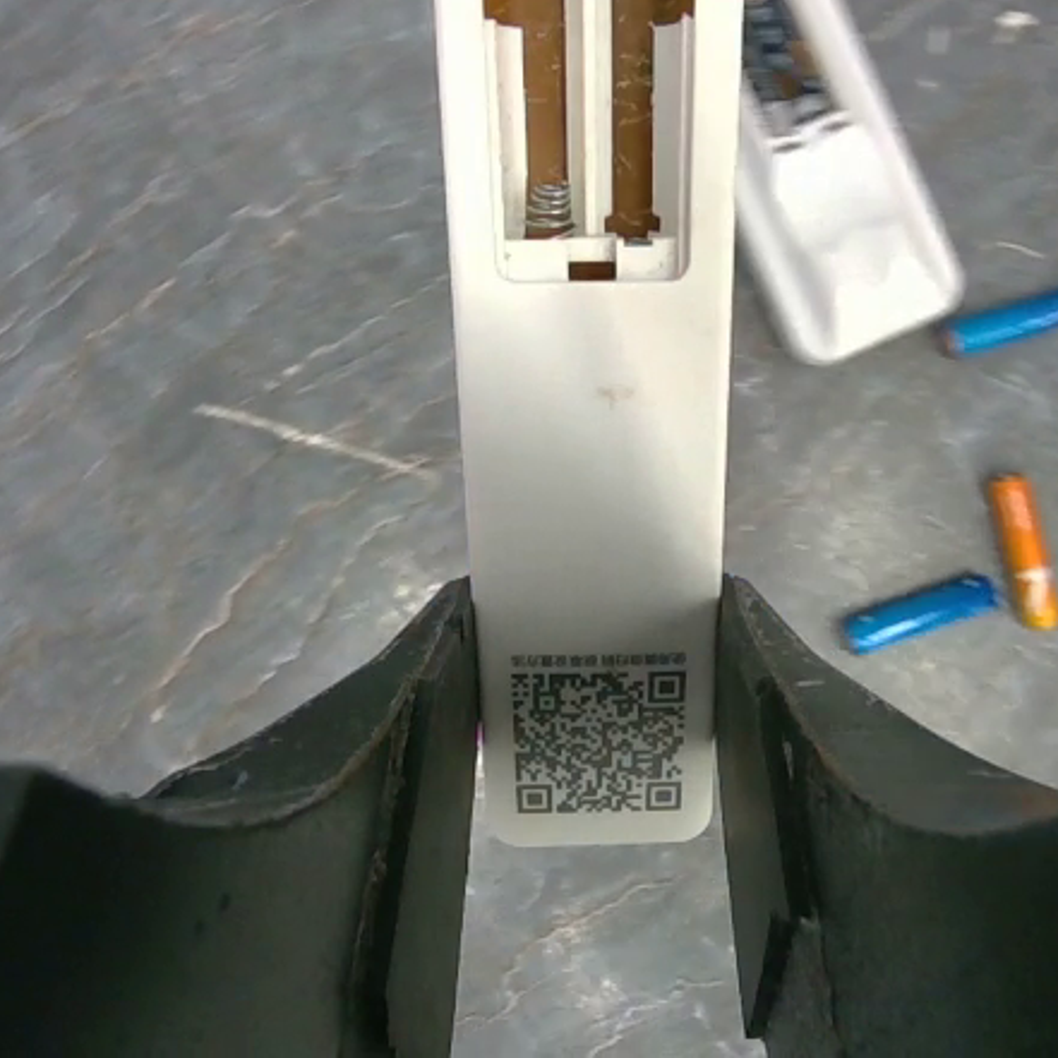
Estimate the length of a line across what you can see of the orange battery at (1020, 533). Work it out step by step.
True size ~ 4.3 cm
Edge pixels: (1008, 476), (1042, 628)
Size in the image = sqrt((1042 - 1008)**2 + (628 - 476)**2) = 156 px
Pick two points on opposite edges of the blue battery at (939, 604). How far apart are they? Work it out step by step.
True size ~ 4.3 cm
Edge pixels: (847, 637), (994, 586)
Size in the image = sqrt((994 - 847)**2 + (637 - 586)**2) = 156 px
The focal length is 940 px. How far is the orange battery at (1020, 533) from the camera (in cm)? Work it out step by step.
Distance = focal length * true size / size in the image = 940 * 4.3 / 156 = 25.9 cm
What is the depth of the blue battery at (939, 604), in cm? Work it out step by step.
Distance = focal length * true size / size in the image = 940 * 4.3 / 156 = 25.9 cm
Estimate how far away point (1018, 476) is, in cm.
26.0
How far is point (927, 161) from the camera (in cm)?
26.6
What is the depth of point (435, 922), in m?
0.097
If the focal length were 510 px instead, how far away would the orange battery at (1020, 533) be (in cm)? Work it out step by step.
Distance = focal length * true size / size in the image = 510 * 4.3 / 156 = 14.1 cm
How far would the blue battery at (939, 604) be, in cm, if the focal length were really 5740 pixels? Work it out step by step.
Distance = focal length * true size / size in the image = 5740 * 4.3 / 156 = 158.2 cm
